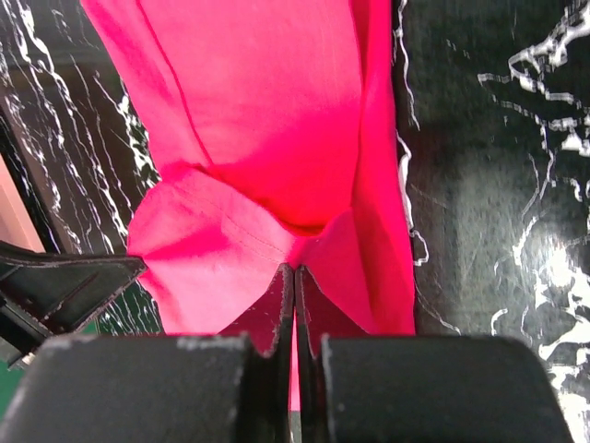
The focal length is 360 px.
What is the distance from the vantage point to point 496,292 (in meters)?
0.202

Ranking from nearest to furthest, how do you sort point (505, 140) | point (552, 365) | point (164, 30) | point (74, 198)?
point (505, 140)
point (552, 365)
point (164, 30)
point (74, 198)

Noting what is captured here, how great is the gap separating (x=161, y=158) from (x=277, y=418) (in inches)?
11.05

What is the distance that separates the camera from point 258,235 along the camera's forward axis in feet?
0.819

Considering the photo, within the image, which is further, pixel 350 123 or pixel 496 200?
pixel 350 123

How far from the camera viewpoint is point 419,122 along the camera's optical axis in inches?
7.52

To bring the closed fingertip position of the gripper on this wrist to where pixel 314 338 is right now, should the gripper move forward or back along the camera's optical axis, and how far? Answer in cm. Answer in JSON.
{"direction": "back", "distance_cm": 7.2}

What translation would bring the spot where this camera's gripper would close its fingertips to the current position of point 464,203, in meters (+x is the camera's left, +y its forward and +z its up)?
(-0.091, 0.044, 0.031)

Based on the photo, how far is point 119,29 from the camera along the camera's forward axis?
0.910 ft

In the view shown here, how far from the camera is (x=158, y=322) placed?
0.481m

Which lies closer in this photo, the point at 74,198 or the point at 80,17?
the point at 80,17

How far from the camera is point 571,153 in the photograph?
6.25 inches

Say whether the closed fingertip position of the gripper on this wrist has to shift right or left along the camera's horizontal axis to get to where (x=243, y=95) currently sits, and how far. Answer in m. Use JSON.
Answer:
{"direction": "left", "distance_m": 0.035}

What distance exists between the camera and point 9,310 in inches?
9.63

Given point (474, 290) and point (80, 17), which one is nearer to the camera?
point (474, 290)

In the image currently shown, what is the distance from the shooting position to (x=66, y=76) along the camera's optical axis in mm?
374

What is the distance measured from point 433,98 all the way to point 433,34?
29 millimetres

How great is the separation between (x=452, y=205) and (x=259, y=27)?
0.501 ft

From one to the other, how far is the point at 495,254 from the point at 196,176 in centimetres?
20.7

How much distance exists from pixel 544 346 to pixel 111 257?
0.302 metres

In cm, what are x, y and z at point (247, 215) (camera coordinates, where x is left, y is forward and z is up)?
(3.6, 25.3, 0.7)

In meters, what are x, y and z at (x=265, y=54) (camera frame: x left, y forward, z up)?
(0.020, 0.218, 0.104)

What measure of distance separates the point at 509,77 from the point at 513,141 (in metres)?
0.029

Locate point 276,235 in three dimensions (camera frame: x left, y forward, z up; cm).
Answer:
(1.5, 24.1, -0.7)

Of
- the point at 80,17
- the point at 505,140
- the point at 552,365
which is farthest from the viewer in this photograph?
the point at 80,17

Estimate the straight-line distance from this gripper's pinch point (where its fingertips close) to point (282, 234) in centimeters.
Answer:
9.0

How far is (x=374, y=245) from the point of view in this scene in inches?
8.67
